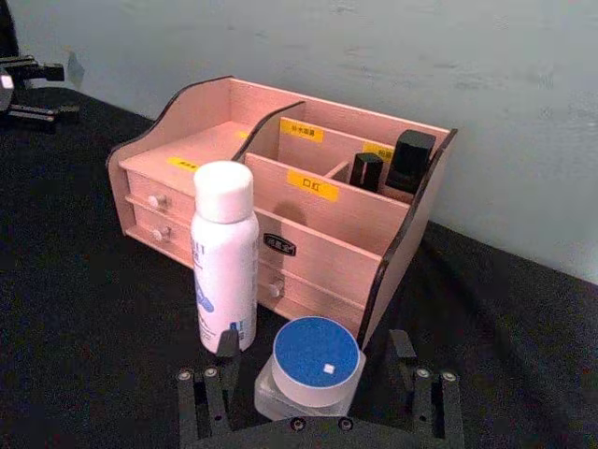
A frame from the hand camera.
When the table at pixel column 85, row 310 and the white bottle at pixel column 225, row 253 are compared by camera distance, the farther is the table.
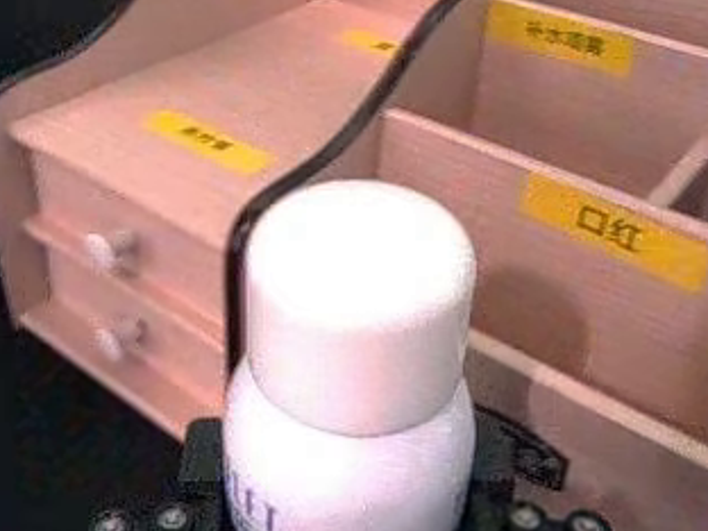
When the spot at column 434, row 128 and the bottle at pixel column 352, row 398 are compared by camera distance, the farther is the spot at column 434, row 128.
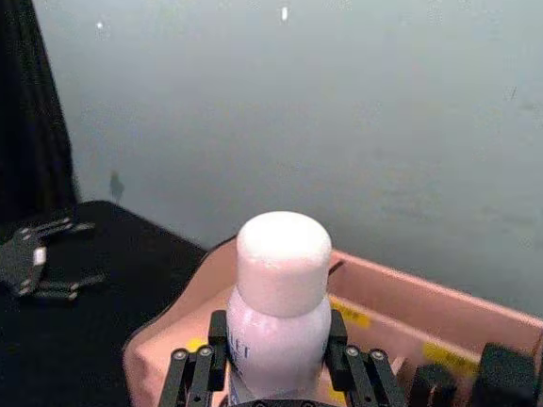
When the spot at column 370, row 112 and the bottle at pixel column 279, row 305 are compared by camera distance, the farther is the spot at column 370, row 112.
